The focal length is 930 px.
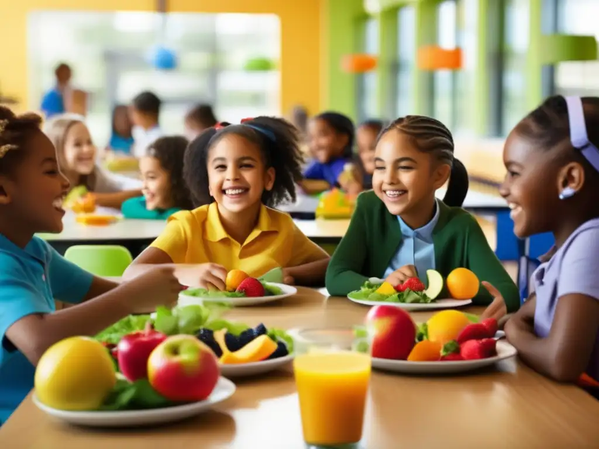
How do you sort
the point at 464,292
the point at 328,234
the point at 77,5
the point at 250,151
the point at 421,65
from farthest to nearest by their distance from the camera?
the point at 77,5
the point at 421,65
the point at 328,234
the point at 250,151
the point at 464,292

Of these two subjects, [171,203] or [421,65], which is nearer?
[171,203]

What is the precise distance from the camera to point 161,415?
105 centimetres

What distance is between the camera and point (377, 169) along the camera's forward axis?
6.70 feet

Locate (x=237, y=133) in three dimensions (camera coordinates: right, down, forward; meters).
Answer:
(-0.15, -0.22, 2.27)

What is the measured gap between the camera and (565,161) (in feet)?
4.61

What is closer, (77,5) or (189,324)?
(189,324)

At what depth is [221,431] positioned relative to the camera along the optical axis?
1.05 metres

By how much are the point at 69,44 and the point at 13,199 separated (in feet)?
40.0

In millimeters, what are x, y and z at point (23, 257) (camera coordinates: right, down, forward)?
(-467, 56, 1573)

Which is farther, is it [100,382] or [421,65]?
[421,65]

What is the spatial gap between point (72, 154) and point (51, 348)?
9.60 feet

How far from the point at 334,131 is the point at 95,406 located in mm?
4126

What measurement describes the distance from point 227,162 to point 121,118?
257 inches

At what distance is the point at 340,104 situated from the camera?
13.2 metres

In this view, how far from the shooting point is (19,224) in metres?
1.56

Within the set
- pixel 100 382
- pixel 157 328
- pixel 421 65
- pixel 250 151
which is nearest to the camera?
pixel 100 382

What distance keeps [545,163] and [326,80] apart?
39.1ft

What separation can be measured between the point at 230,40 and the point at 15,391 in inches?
478

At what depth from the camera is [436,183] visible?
2.08 m

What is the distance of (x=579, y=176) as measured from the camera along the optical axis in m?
1.40

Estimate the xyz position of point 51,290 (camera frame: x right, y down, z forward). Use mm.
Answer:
(-477, 127, 1793)

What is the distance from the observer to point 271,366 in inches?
50.2
